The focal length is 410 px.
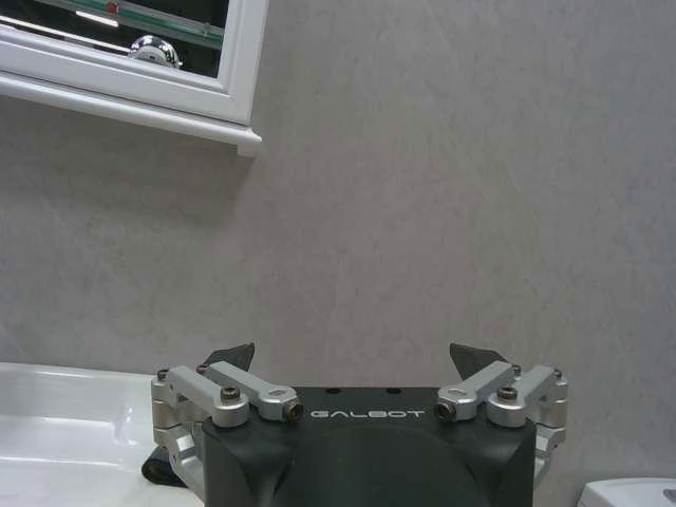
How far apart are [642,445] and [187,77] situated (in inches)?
43.18

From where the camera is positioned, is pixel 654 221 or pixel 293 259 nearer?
pixel 293 259

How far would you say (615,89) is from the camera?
761 millimetres

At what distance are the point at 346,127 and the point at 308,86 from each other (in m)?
0.09

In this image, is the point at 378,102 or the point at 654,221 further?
the point at 654,221

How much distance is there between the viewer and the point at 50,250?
58.8cm

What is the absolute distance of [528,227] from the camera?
2.459ft

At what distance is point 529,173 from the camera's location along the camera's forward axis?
74.0 centimetres

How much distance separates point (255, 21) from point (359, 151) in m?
0.25

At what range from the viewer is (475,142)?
71.2 centimetres

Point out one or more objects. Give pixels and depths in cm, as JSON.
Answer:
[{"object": "grey wall", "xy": [444, 189], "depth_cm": 70.9}]

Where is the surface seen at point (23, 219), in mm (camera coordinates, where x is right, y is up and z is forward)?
(-435, 53, 576)

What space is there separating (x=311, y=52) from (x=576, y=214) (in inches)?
22.34

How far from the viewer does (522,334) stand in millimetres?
768

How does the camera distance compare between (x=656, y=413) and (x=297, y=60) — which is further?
(x=656, y=413)

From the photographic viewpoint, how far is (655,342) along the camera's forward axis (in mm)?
832

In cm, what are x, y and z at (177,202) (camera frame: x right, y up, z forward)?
(-23.2, 8.2, 62.2)

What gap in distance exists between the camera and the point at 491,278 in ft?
2.44
